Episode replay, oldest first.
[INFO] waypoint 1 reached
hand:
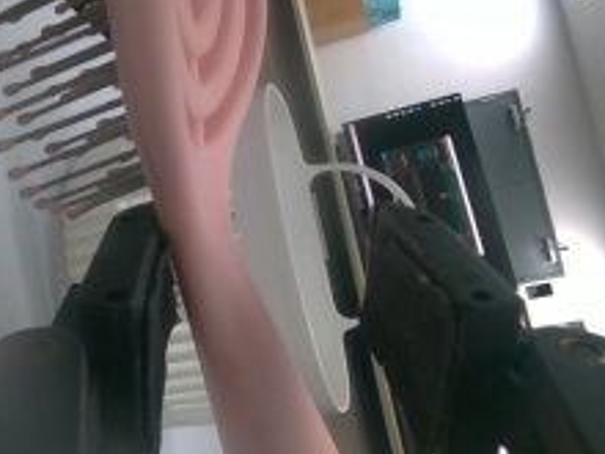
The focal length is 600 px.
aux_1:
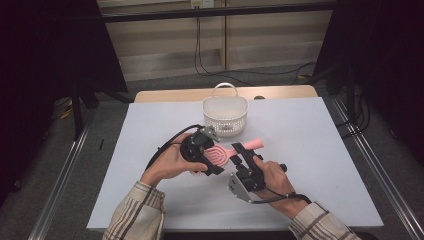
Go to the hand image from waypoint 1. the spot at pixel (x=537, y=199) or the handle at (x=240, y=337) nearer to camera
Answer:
The handle at (x=240, y=337).
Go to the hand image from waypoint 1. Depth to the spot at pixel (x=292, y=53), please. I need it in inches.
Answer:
58.1 inches.
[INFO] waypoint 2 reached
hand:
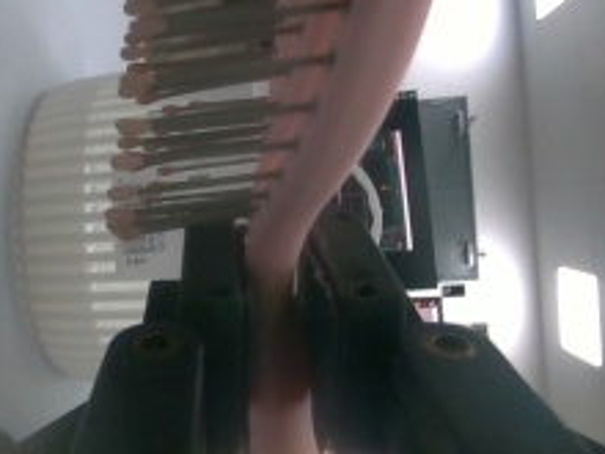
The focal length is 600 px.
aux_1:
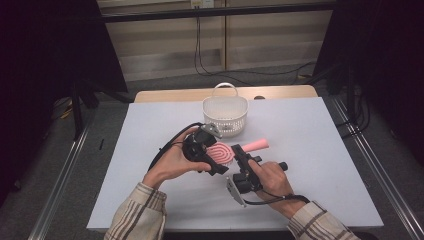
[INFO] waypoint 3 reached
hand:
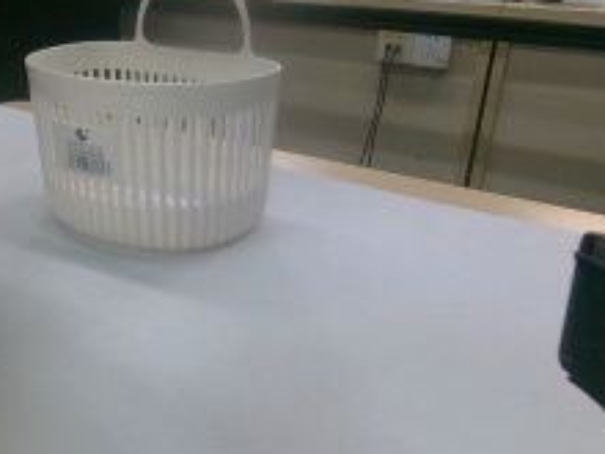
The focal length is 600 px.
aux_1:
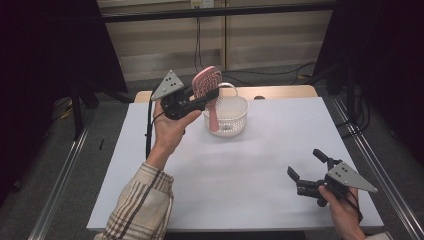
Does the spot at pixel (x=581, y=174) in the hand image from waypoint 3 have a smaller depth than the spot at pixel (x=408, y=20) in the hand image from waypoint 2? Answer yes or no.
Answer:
No.
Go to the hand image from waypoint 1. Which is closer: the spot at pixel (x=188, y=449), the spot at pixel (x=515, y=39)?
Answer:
The spot at pixel (x=188, y=449).
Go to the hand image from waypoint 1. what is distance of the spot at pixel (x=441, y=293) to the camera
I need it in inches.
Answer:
2.9 inches.
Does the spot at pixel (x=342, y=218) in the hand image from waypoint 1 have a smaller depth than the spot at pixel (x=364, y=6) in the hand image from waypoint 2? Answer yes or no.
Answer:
No.
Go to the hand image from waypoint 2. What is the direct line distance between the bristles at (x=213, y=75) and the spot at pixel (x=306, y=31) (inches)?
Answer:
0.6 inches.
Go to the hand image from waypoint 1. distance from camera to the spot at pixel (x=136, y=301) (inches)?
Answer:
2.8 inches.
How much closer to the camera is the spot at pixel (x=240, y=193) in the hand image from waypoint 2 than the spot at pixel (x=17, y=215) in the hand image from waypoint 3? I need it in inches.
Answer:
11.2 inches.
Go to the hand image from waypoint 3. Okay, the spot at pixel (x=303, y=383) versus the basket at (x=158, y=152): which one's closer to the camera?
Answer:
The spot at pixel (x=303, y=383).
